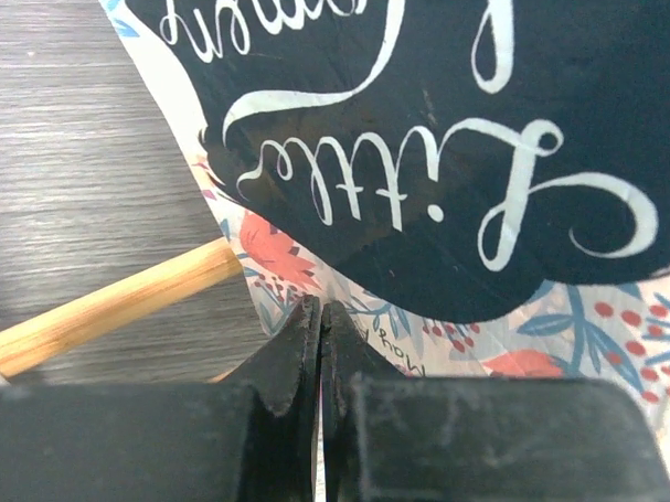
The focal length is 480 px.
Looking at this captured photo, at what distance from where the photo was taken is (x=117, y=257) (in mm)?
205

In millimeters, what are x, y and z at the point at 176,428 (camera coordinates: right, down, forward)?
(-11, 12, 32)

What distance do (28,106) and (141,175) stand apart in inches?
2.36

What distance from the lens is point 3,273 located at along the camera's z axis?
0.19m

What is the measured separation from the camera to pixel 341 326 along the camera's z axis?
0.11 meters

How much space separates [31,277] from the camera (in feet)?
0.64

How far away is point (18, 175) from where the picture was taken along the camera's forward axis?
20.4cm

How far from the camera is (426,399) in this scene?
3.4 cm

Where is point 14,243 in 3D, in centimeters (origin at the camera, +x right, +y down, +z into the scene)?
(-13.5, -0.3, 19.7)

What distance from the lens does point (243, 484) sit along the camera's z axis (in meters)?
0.04

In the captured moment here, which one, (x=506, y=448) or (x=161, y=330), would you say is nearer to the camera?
(x=506, y=448)

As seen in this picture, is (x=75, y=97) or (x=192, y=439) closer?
(x=192, y=439)

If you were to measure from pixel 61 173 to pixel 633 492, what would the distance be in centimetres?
23.2

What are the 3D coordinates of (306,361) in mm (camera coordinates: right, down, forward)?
(-5, 21, 90)

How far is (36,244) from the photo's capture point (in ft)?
0.65

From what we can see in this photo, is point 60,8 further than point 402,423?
Yes

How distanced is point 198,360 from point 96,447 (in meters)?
0.18

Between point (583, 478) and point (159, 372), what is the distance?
0.19m

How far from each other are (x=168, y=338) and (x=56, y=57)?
0.14 m

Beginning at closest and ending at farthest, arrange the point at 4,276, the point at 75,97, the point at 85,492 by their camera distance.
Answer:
the point at 85,492 → the point at 4,276 → the point at 75,97

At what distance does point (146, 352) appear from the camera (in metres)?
0.20

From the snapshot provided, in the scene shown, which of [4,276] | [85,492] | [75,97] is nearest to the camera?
[85,492]
